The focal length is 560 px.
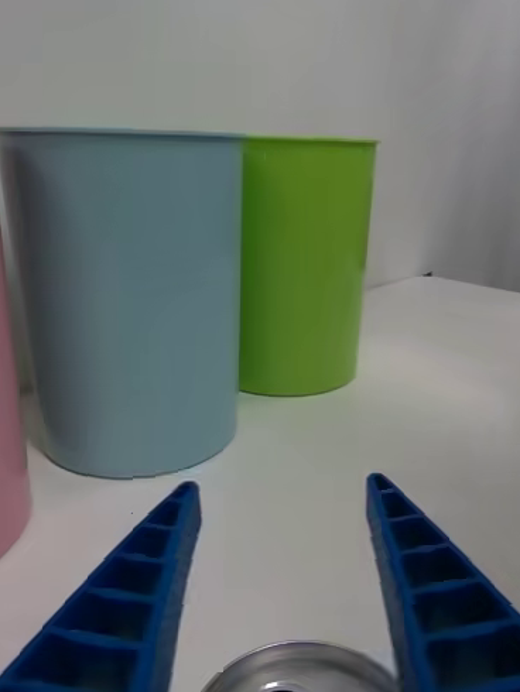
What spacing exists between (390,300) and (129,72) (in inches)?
18.57

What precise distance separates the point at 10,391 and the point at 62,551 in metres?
0.093

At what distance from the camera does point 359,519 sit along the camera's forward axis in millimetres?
337

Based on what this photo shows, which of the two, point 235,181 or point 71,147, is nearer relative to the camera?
point 71,147

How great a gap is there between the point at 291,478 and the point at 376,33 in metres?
0.619

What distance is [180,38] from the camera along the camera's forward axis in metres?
0.530

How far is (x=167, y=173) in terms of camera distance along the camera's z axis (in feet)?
1.034

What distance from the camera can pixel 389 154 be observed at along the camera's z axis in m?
0.807

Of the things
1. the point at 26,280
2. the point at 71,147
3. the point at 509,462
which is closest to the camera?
the point at 71,147

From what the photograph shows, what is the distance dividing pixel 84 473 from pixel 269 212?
23.8 centimetres

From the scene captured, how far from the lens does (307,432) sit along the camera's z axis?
439mm

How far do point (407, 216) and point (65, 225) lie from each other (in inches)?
26.82

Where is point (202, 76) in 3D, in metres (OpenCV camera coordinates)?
(-0.058, -0.273, 0.559)

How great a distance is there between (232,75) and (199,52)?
46mm

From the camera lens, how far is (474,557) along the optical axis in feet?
0.990

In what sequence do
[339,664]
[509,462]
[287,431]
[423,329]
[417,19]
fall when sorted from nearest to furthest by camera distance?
1. [339,664]
2. [509,462]
3. [287,431]
4. [423,329]
5. [417,19]

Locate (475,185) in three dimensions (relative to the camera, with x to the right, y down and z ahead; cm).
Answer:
(40.6, -30.2, 101.9)

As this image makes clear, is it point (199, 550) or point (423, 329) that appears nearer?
point (199, 550)

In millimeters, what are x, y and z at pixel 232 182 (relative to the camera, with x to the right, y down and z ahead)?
(-18, -106, 358)

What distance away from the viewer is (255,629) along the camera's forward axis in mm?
260

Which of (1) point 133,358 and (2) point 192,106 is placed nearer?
(1) point 133,358

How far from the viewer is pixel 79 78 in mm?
477

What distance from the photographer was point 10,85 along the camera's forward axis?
443 mm
